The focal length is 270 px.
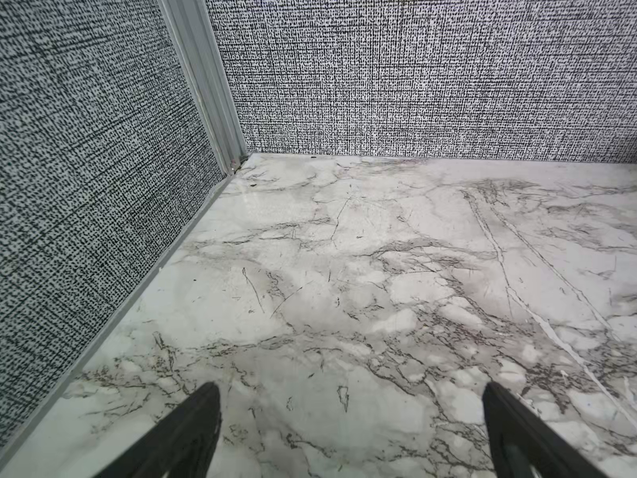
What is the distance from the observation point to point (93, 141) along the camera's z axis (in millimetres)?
295

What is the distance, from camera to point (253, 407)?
7.39 inches

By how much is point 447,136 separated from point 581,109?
18.5cm

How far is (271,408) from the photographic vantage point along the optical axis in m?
0.186

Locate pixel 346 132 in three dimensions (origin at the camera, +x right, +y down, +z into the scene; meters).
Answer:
(0.050, -0.164, 0.440)

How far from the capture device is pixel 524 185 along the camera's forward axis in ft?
1.077

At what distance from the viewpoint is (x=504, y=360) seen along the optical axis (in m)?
0.186

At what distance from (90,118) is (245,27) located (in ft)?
0.742

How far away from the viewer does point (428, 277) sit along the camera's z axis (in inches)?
9.70

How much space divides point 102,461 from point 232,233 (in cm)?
20.1

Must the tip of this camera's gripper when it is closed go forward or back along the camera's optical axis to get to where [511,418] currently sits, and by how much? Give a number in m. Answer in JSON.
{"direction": "back", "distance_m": 0.023}

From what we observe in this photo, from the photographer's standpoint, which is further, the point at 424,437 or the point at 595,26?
the point at 595,26

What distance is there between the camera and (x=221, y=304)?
25.3 centimetres

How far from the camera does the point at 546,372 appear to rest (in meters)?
0.176

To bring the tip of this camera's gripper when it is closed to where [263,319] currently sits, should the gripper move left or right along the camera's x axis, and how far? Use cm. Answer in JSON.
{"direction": "left", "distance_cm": 5.6}

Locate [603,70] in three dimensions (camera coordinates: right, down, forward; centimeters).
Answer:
(38.2, -21.2, 32.3)

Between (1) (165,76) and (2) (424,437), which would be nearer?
(2) (424,437)

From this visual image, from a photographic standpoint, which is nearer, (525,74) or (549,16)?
(549,16)

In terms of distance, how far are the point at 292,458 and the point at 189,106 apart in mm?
408

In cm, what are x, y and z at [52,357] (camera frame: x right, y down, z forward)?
(-23.6, 10.0, 26.4)

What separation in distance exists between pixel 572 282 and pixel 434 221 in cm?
13.7

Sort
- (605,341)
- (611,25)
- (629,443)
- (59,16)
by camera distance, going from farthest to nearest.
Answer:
(611,25), (59,16), (605,341), (629,443)

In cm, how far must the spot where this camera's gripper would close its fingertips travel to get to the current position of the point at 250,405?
12.4

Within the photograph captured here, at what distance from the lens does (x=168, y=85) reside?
364 mm

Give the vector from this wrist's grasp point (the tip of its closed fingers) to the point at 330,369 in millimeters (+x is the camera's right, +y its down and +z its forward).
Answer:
(0, 40, 105)

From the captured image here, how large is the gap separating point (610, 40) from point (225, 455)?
577 mm

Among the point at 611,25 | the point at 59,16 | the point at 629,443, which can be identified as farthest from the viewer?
the point at 611,25
